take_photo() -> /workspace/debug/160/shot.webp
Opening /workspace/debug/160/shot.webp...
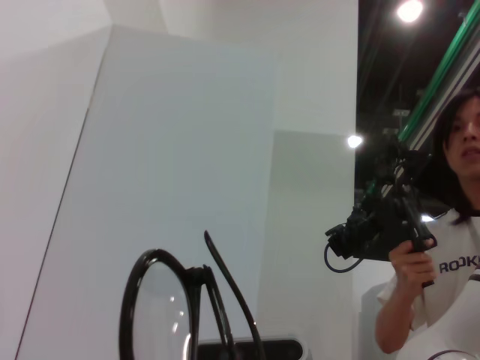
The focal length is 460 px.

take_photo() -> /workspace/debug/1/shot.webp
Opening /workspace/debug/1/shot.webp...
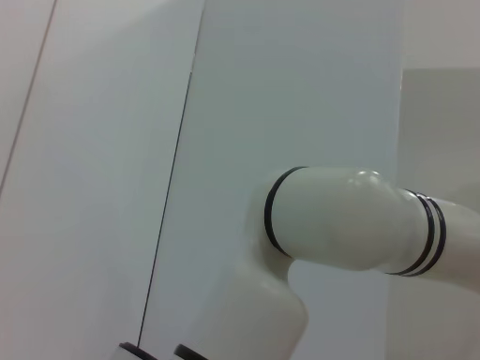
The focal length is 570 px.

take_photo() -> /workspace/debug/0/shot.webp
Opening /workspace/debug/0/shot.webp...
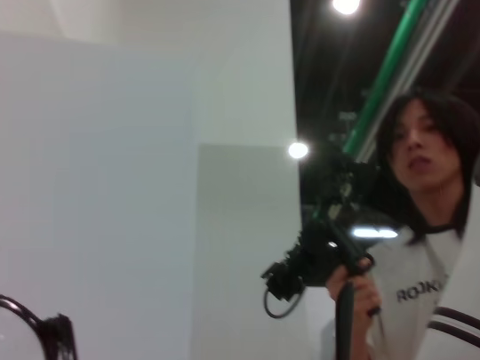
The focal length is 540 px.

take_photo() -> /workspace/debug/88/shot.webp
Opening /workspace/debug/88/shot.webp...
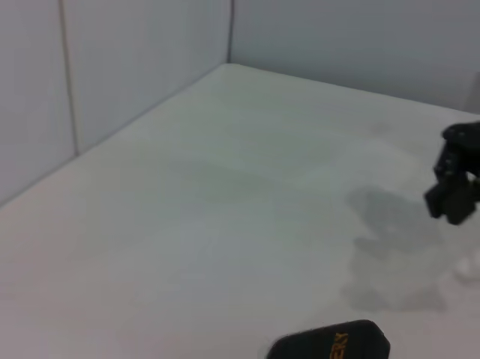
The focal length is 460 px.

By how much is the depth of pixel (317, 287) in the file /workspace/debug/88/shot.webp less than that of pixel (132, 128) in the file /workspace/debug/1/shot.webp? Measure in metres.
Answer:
0.56 m.
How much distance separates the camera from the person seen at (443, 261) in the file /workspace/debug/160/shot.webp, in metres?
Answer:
1.11 m.
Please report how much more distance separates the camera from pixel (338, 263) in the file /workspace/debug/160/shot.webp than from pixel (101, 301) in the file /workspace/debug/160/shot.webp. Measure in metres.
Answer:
0.94 m.
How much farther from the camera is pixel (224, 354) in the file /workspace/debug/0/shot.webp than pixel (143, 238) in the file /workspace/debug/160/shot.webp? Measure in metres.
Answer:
0.82 m.
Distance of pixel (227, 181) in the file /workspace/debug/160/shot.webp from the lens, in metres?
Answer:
0.89 m.
